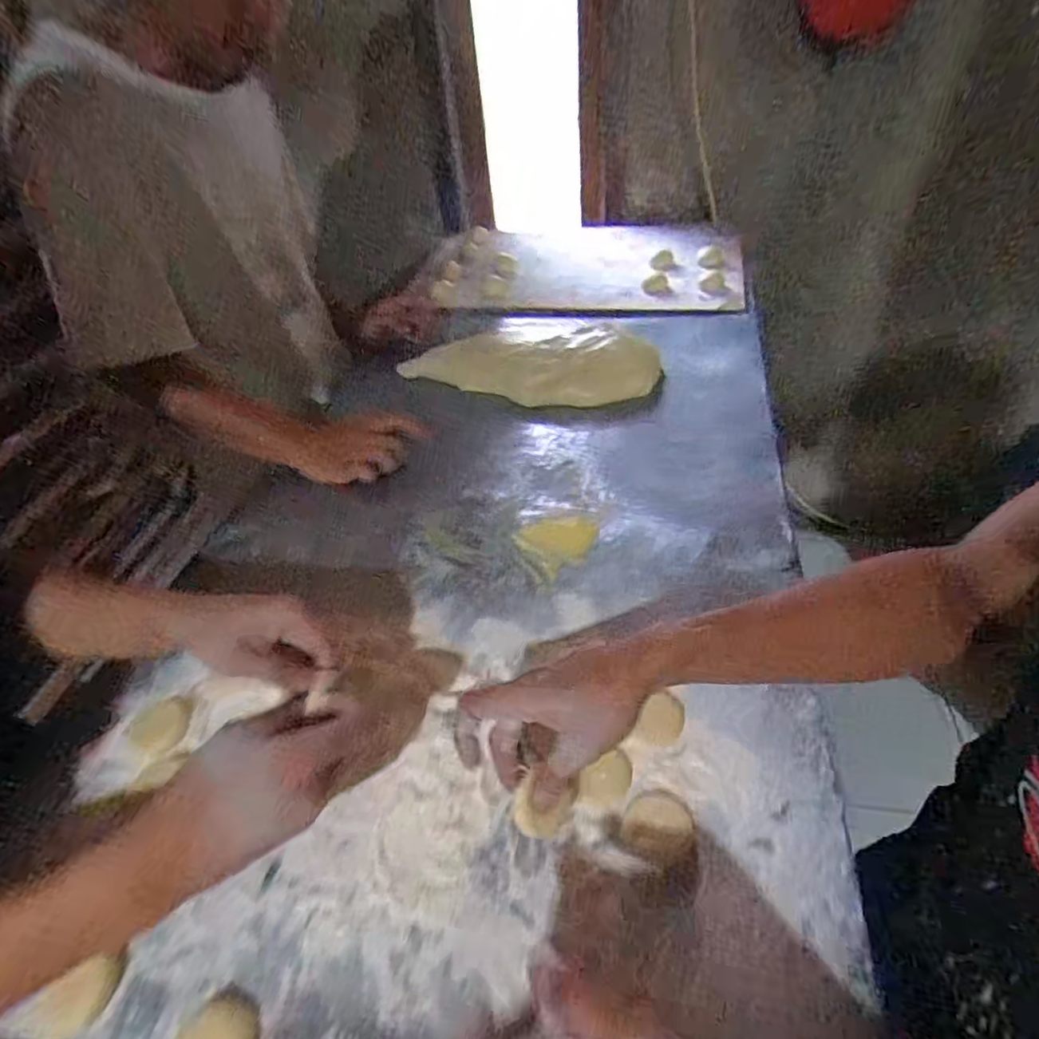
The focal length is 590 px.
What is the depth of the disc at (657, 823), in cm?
40.5
